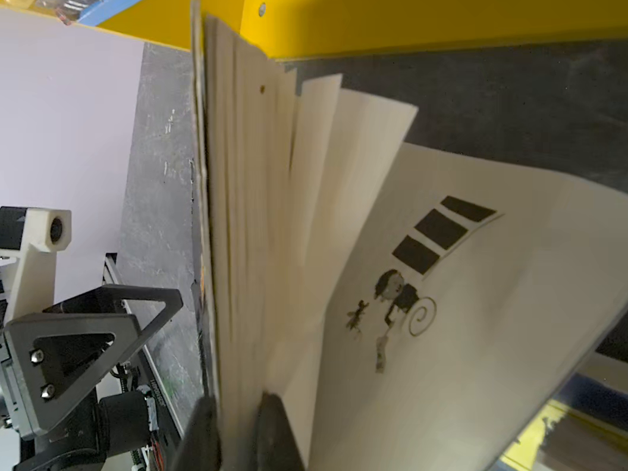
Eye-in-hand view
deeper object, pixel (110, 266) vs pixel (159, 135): Pixel (110, 266)
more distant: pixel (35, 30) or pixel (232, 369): Pixel (35, 30)
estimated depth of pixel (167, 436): 18.6 in
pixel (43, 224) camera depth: 10.5 in
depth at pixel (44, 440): 15.5 in
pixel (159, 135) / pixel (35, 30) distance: 9.7 in
